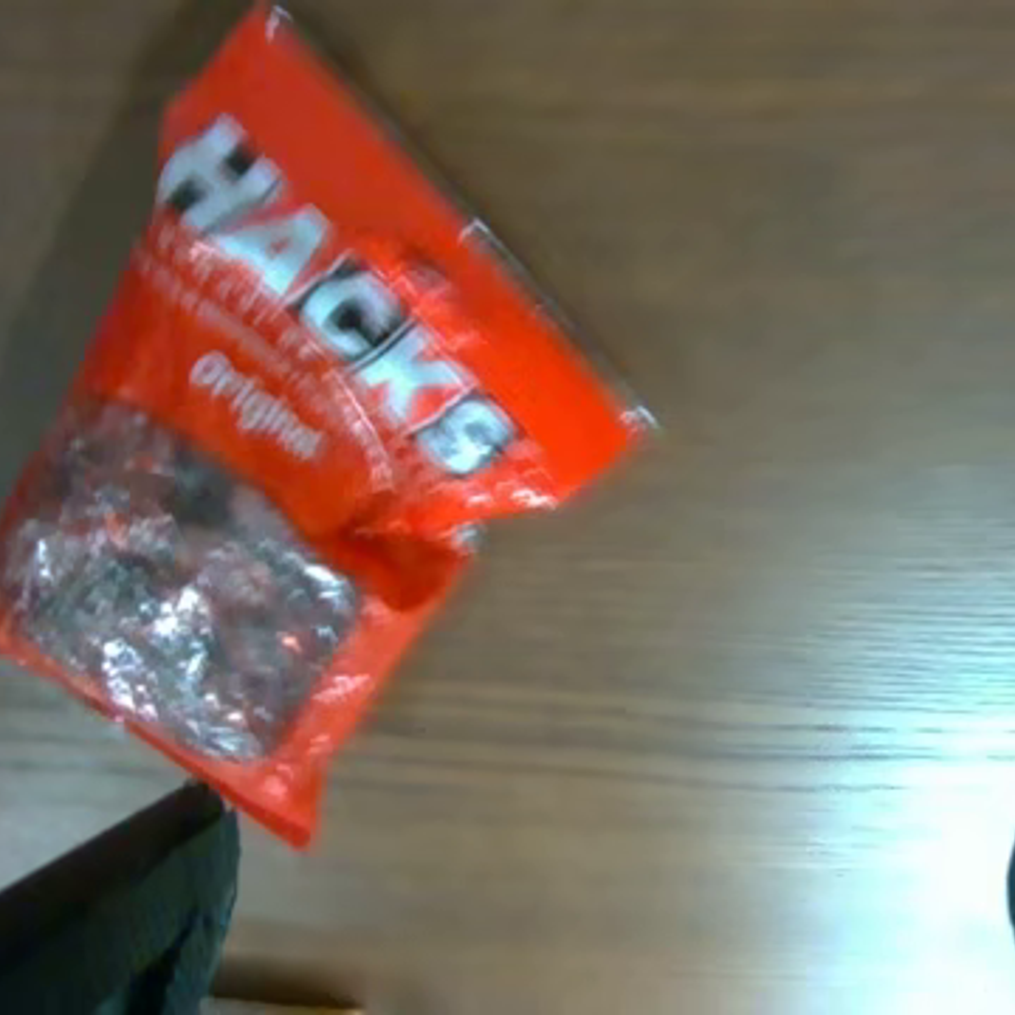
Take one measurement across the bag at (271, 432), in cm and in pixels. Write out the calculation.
Actual size ≈ 14.6 cm
Opposite edges: (65, 683), (456, 209)
Size in the image = √((456 - 65)² + (683 - 209)²) = 614 px
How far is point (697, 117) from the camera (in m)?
0.199
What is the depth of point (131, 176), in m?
0.206
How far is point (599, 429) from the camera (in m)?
0.209
